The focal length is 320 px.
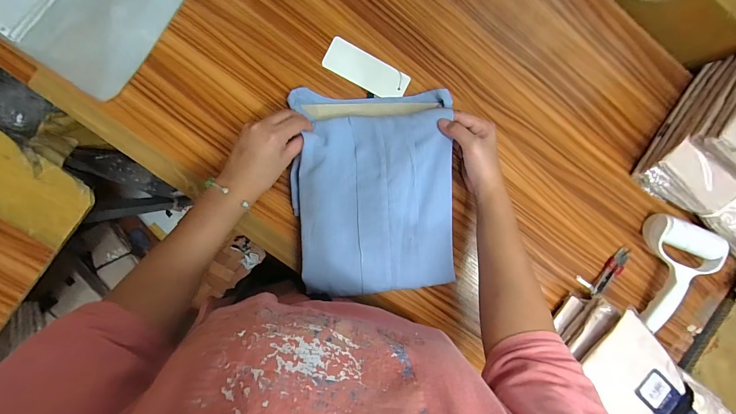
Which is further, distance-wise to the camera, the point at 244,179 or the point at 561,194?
the point at 561,194

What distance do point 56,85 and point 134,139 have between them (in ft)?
0.352

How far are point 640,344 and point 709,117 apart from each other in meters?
0.321

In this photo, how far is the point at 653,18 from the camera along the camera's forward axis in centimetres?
49.8

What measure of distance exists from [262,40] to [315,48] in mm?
71

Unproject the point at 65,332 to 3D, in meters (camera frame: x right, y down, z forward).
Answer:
(-0.243, 0.100, 0.260)

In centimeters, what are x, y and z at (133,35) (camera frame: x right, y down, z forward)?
(-29.9, -21.8, 41.3)

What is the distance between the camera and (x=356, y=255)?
42.3 centimetres

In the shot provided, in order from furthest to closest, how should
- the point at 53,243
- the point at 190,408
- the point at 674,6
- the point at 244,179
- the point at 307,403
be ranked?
the point at 674,6 > the point at 53,243 > the point at 244,179 > the point at 307,403 > the point at 190,408

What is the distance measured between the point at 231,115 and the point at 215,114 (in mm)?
21

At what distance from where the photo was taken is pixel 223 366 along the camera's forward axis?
19.8cm

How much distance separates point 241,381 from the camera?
0.630 ft

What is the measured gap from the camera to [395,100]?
0.460 meters

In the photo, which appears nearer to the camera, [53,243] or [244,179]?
[244,179]

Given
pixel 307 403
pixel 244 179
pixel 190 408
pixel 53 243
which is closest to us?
pixel 190 408

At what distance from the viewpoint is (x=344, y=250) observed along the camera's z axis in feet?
1.386

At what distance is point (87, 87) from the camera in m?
0.406

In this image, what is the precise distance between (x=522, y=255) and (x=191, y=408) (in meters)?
0.348

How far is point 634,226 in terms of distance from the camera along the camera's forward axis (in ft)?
1.712

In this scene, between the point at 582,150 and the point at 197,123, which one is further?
the point at 582,150

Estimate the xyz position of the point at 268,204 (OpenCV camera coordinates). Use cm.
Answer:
(-13.7, -0.4, 44.7)

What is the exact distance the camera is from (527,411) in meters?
0.270

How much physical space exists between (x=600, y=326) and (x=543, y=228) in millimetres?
153
